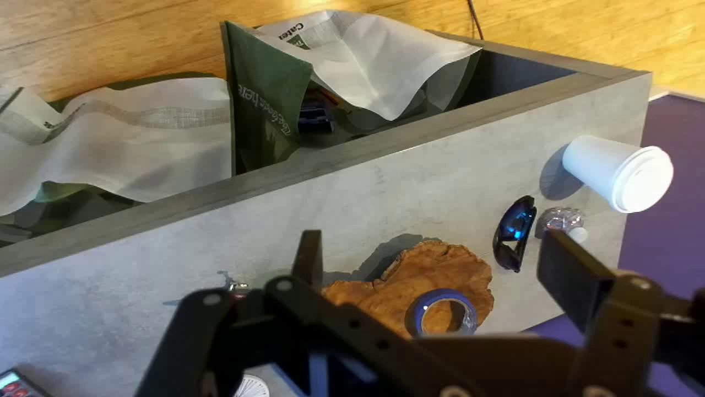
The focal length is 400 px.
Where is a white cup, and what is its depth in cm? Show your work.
Pixel: (625, 170)
Opposite edges: (611, 205), (621, 143)
Apparent span = √((621 − 611)² + (205 − 143)²) = 63 px
Actual span ≈ 8.4 cm
Depth = focal length × actual span ÷ apparent span = 400 × 8.4 ÷ 63 = 53.3 cm
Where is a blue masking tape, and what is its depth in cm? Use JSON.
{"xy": [444, 294], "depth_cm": 63.4}
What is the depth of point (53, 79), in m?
1.038
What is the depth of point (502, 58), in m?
0.803
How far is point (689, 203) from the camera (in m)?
1.017
